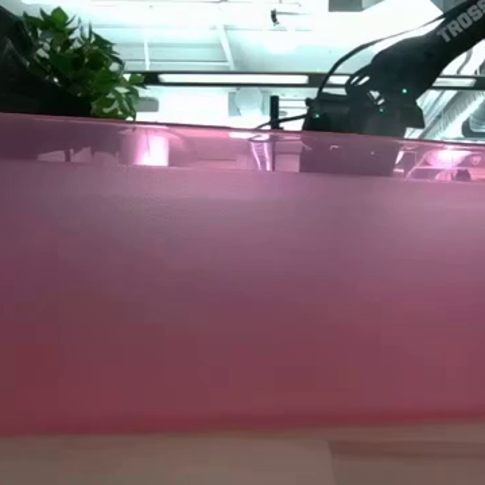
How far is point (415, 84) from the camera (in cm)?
54.5
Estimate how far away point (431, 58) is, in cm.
52.1
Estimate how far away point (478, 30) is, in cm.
51.3
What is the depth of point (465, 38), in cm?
51.6
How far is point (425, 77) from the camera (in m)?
0.544
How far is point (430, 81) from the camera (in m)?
0.559
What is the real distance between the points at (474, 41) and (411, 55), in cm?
8.1
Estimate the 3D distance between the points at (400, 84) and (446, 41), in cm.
7.1
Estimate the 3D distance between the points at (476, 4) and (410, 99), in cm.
12.3
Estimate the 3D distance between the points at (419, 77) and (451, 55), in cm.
4.8
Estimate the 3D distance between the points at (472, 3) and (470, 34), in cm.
3.4
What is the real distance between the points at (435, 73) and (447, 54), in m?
0.026
